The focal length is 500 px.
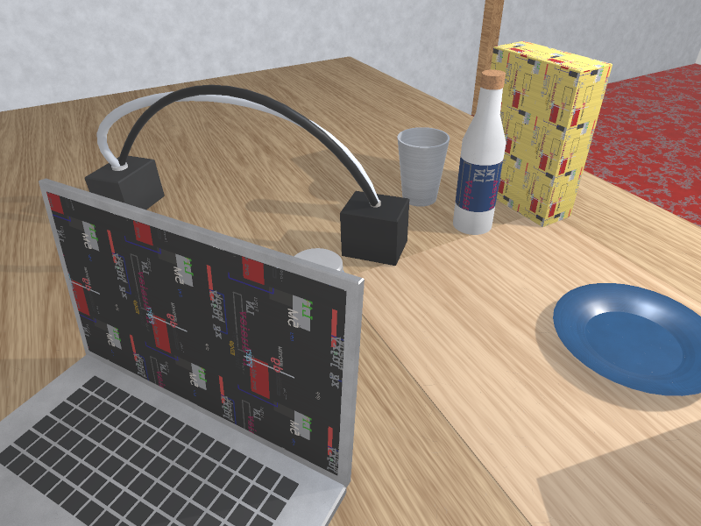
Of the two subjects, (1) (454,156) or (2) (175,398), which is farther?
(1) (454,156)

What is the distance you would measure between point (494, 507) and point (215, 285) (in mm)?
301

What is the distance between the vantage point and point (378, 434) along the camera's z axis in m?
0.484

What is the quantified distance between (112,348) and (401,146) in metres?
0.499

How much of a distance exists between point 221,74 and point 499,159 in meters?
2.365

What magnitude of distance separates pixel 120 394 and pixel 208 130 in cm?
76.3

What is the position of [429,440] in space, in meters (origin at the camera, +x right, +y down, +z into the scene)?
(0.076, 0.170, 0.477)

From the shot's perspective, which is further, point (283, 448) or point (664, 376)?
point (664, 376)

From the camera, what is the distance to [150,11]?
2.392 meters

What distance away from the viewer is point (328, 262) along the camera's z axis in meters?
0.503

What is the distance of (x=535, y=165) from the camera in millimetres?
744

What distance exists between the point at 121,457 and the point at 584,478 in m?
0.419

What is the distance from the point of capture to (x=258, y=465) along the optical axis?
0.446 m

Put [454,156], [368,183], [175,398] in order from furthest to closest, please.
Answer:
[454,156] → [368,183] → [175,398]

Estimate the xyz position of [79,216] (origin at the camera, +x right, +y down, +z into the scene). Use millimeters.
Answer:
(-248, -42, 455)

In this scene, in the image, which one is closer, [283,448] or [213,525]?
[213,525]

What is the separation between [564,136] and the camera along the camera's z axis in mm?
683

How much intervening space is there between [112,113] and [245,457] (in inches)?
21.07

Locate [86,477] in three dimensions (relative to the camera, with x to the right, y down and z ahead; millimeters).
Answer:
(-235, 190, 442)

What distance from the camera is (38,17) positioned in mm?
2209

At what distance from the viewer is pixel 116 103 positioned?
1302 millimetres

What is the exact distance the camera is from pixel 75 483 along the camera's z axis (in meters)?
0.437

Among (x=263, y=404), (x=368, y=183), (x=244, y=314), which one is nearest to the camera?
(x=244, y=314)
